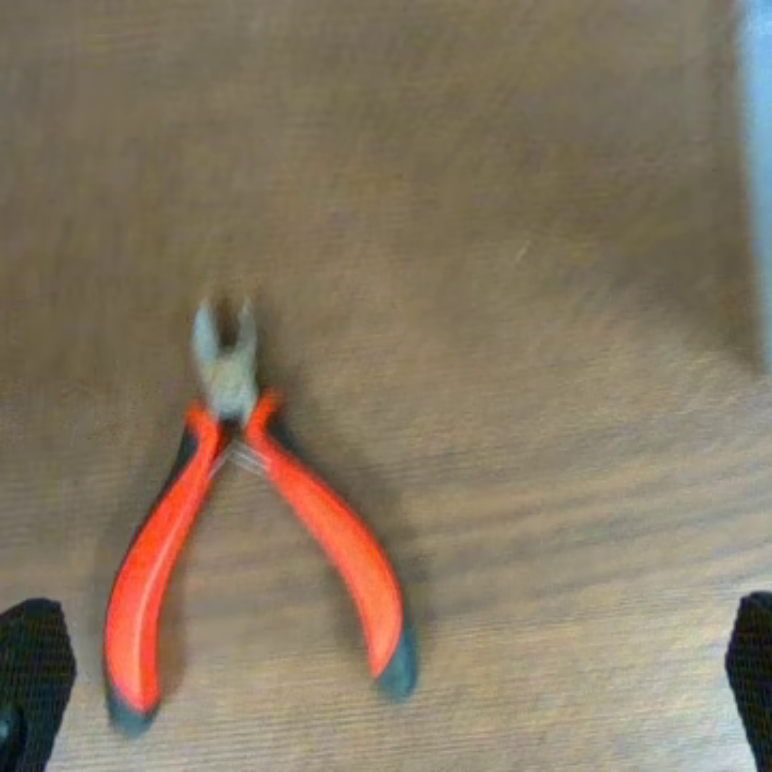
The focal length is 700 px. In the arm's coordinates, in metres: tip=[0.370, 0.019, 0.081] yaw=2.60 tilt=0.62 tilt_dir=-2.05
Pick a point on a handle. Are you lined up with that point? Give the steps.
Handle: at (157, 545)
Spot straight below the gripper: (414, 571)
Gap right in the image ~ -0.063 m
Gap up in the image ~ 0.006 m
Image right, in the arm's axes = (cos(yaw), sin(yaw)) = (cos(2.60), sin(2.60)) = (-0.857, 0.516)
Image up, in the arm's axes = (-sin(yaw), cos(yaw)) = (-0.516, -0.857)
Move = gap right * image right + gap up * image up = -0.063 * (-0.857, 0.516) + 0.006 * (-0.516, -0.857) = (0.051, -0.038) m
New position = tip + move = (0.370, 0.019) + (0.051, -0.038) = (0.421, -0.019) m
Length of the move = sqrt(0.051**2 + (-0.038)**2) = 0.064 m
Lined up (within 0.02 m)? 0.064 >= 0.02, so no
